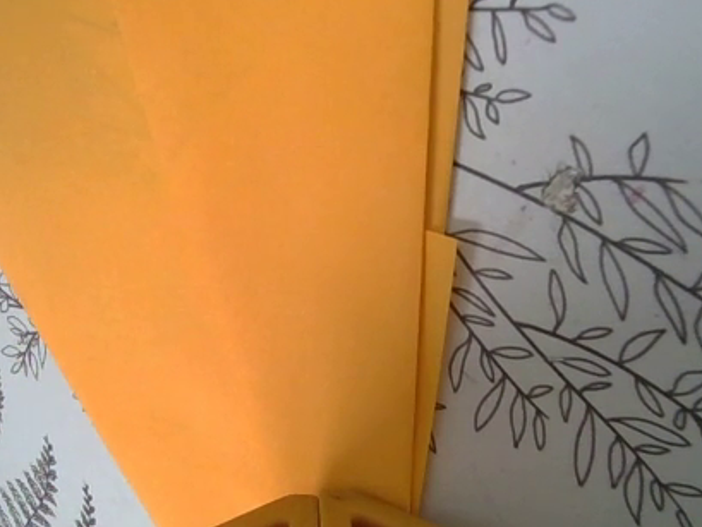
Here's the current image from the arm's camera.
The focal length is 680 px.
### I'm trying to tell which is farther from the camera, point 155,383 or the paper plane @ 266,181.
point 155,383

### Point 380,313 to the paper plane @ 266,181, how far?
~2.2 cm

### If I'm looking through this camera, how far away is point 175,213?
~9.6 cm

